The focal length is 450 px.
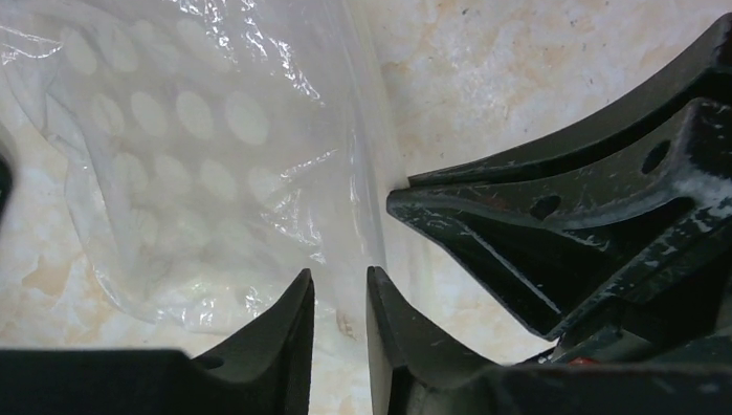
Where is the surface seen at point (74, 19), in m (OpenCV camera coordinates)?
(-0.179, -0.116, 0.270)

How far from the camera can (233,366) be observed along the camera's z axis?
6.8cm

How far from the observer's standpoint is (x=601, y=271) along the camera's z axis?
0.419 ft

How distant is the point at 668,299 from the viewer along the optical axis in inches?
4.62

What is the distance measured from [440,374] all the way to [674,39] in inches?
13.63

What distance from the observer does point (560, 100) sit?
0.321 metres

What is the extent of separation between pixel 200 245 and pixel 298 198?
3.21 inches

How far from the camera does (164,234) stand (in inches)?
12.38

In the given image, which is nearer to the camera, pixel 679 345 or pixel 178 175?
pixel 679 345

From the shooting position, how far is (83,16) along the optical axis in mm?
269

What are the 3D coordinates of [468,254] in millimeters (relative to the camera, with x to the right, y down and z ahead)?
(39, 18, 177)

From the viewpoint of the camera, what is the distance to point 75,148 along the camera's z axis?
29.8cm

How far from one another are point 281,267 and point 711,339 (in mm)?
262

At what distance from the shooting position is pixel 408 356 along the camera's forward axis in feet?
0.260

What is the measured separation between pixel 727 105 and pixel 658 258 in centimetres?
3.5

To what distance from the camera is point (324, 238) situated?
12.07 inches

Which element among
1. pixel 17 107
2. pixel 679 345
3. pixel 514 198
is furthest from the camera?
pixel 17 107

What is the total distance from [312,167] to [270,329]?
0.211m

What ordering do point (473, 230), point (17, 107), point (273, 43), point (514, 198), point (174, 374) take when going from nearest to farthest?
1. point (174, 374)
2. point (514, 198)
3. point (473, 230)
4. point (273, 43)
5. point (17, 107)

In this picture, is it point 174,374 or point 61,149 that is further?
point 61,149

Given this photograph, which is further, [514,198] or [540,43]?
[540,43]

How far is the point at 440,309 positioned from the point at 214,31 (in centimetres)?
25.3

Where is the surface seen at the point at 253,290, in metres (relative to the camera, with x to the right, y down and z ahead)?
(-0.082, 0.061, 0.325)
